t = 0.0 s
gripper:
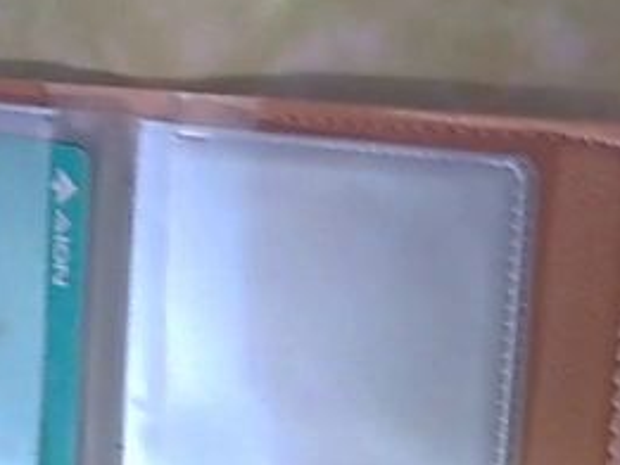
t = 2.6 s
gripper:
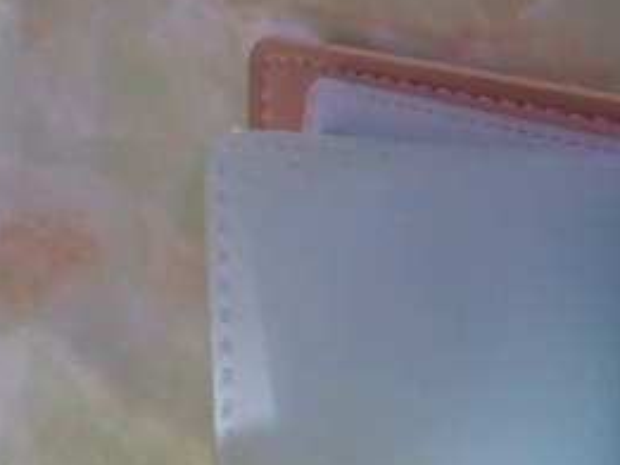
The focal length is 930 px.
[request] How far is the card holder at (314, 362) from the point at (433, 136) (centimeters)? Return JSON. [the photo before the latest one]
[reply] {"result_cm": 3.8}
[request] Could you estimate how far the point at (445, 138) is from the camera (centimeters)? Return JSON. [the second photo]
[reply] {"result_cm": 11.5}
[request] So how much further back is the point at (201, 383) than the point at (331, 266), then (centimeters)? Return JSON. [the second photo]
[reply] {"result_cm": 8.5}
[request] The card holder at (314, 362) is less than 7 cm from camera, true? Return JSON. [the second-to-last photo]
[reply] {"result": false}
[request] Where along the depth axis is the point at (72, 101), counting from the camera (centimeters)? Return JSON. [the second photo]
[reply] {"result_cm": 17.9}
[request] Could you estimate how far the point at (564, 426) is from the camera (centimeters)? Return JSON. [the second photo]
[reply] {"result_cm": 8.6}
